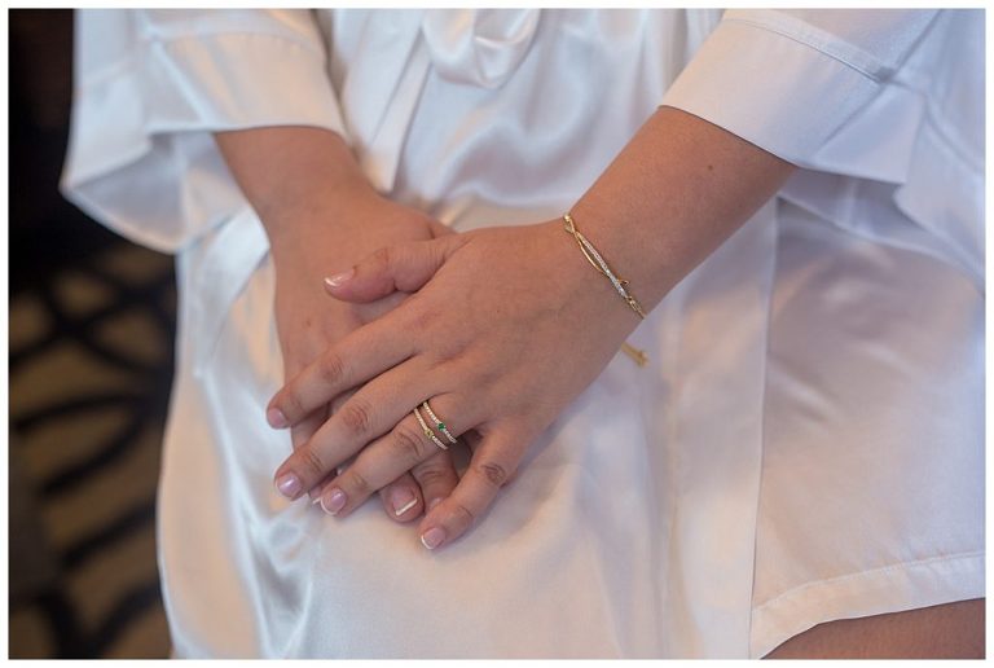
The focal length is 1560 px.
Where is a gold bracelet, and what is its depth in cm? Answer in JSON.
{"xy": [614, 281], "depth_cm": 75.2}
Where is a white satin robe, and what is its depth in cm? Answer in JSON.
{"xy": [646, 462], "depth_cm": 77.1}
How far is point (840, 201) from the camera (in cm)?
82.6
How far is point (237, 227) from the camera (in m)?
0.88
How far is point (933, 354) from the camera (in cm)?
78.9
